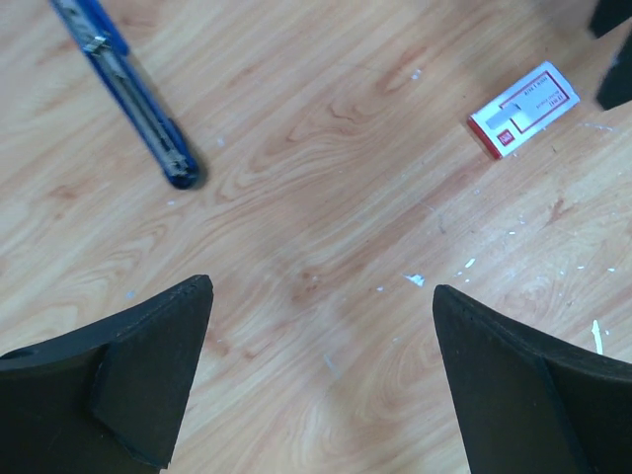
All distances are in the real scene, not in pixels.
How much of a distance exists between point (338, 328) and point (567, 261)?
17.8 cm

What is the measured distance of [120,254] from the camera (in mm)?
321

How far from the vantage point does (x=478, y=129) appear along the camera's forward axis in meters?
0.287

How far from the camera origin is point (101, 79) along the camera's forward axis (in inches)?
11.99

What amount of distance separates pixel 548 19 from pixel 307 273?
0.269 m

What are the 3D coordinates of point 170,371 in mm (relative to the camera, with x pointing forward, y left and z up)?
(112, 44, -38)

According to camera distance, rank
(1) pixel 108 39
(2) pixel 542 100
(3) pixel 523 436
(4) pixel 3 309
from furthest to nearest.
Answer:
(4) pixel 3 309, (1) pixel 108 39, (2) pixel 542 100, (3) pixel 523 436

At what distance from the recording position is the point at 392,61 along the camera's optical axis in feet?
0.997

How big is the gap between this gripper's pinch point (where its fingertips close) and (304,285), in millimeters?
155

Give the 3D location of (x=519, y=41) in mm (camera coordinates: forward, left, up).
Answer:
(294, -153, 153)

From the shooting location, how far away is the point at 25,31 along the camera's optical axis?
33.9cm

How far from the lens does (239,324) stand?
307mm

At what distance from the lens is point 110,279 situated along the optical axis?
12.63 inches

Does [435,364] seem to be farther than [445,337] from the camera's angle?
Yes

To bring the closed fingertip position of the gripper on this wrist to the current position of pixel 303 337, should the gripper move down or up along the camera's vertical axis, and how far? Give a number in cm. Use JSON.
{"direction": "down", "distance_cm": 5.7}

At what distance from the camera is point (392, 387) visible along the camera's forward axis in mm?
293

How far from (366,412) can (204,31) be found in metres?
0.336

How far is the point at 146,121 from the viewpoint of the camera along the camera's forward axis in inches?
11.64

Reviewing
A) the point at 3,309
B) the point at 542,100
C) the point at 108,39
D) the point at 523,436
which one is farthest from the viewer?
the point at 3,309

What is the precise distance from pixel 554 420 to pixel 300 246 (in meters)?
0.244

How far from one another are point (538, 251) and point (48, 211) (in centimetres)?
40.2

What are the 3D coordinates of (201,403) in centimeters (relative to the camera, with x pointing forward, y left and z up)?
(30.8, 9.6, -13.1)

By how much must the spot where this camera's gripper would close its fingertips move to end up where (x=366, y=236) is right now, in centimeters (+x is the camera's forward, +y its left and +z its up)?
(15.0, -3.5, 2.2)

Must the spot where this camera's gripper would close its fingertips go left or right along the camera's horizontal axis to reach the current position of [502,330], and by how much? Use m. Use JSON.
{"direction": "right", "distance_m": 0.046}

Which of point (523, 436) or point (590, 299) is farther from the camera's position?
point (590, 299)

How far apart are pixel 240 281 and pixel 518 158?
235mm

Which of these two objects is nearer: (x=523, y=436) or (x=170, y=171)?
(x=523, y=436)
